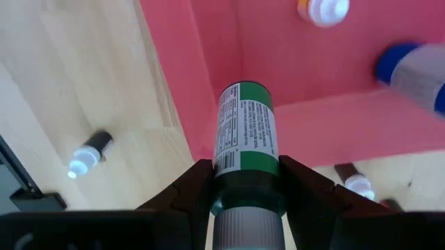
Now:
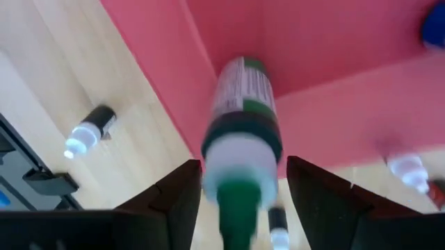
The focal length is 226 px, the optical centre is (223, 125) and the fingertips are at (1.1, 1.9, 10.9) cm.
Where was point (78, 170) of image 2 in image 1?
[68, 190]
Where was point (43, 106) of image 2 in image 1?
[44, 129]
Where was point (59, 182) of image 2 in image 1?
[48, 202]
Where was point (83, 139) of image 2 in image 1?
[85, 161]
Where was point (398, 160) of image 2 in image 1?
[354, 181]
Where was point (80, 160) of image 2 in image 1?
[73, 181]
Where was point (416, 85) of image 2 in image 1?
[371, 112]
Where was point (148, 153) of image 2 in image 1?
[139, 174]
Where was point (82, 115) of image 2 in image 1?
[82, 139]
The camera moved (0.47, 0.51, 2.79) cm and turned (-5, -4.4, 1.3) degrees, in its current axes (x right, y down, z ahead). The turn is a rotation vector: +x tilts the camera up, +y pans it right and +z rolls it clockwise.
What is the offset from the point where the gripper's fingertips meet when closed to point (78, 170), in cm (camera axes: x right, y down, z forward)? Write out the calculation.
Match in image 1: (68, 190)
Lens distortion: small
Without the rotation = (68, 190) rotated by (5, 4.4, -1.3) degrees = (96, 170)
Disparity in x = 96 − 78 = 18 px
Pixels from centre = 96 − 223 = -127 px
Depth = (focal length × move right − pixels from centre × move ahead) ÷ disparity = (226 × 0.47 − (-127) × 2.79) ÷ 18 = (106.22 − (-354.33)) ÷ 18 = 460.55 ÷ 18 = 25.6 cm
Right of the camera ≈ -16.6 cm
Down from the camera ≈ 5.1 cm
Offset = (right, down, depth) − fingertips = (-16.6, 5.1, 25.6) − (1.1, 1.9, 10.9) = (-17.7, 3.2, 14.7) cm
Would closing now pinch that exact spot? no
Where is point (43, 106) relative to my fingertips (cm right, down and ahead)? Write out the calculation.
Match in image 1: (44, 129)
Lens distortion: small
Without the rotation = (44, 129) rotated by (5, 4.4, -1.3) degrees = (70, 113)
Disparity in x = 70 − 43 = 27 px
Pixels from centre = 70 − 223 = -153 px
Depth = (focal length × move right − pixels from centre × move ahead) ÷ disparity = (226 × 0.47 − (-153) × 2.79) ÷ 27 = (106.22 − (-426.87)) ÷ 27 = 533.09 ÷ 27 = 19.7 cm
Right of the camera ≈ -15.9 cm
Down from the camera ≈ -1.7 cm
Offset = (right, down, depth) − fingertips = (-15.9, -1.7, 19.7) − (1.1, 1.9, 10.9) = (-17.0, -3.6, 8.8) cm
Would closing now pinch that exact spot? no
